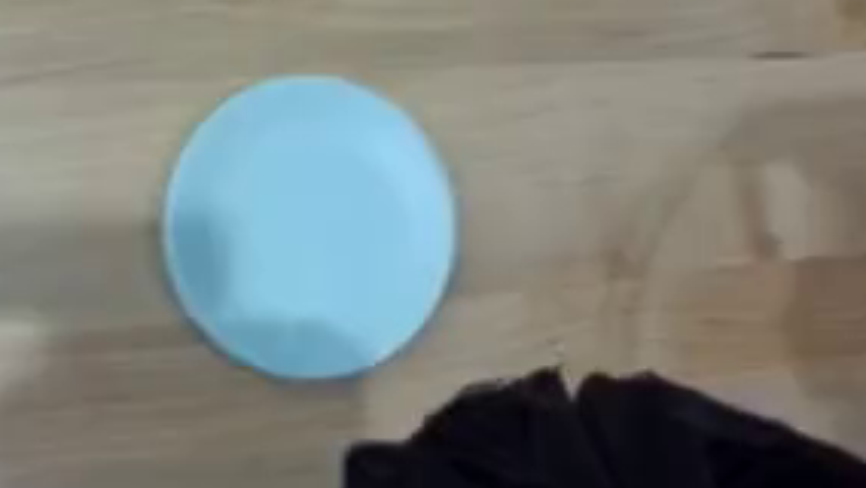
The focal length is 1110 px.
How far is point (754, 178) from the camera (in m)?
0.487
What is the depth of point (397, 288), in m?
0.434
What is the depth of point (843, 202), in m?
0.499
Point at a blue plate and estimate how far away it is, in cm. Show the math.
Location: (309, 199)
Edge pixels: (309, 77), (309, 376)
Size in pixels = 376 - 77 = 299 px
Physical size: about 11.4 cm
Distance from the camera = focal length * physical size / size in pixels = 1110 * 11.4 / 299 = 42.3 cm
